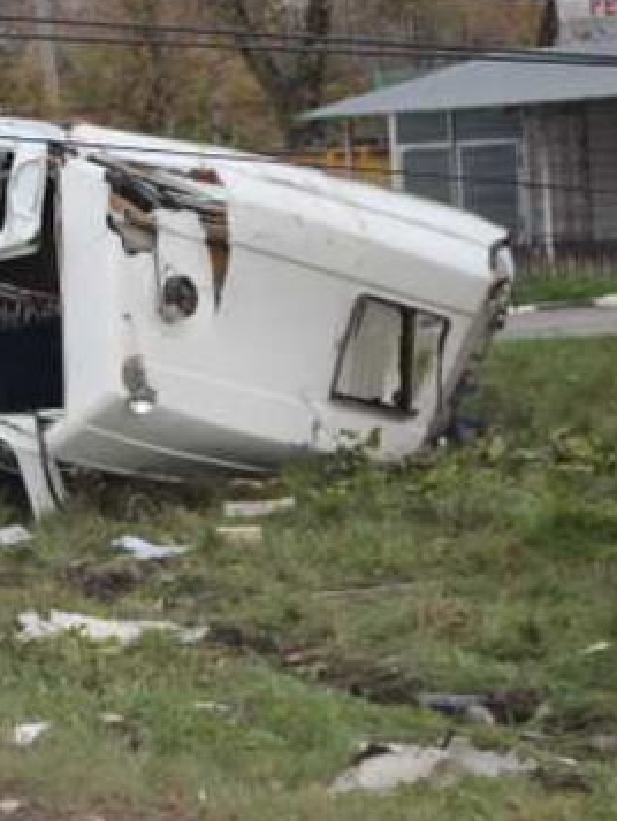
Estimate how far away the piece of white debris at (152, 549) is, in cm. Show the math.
Edges: (111, 540), (182, 556)
Actual span: about 36.8 cm
Span in the image = sqrt((182 - 111)^2 + (556 - 540)^2) = 73 px
Focal length: about 2170 px
Distance = focal length * actual span / span in the image = 2170 * 36.8 / 73 = 1093.9 cm
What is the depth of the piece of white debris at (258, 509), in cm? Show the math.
Edges: (222, 512), (294, 505)
Actual span: about 40.1 cm
Span in the image = sqrt((294 - 222)^2 + (512 - 505)^2) = 72 px
Distance = focal length * actual span / span in the image = 2170 * 40.1 / 72 = 1208.6 cm
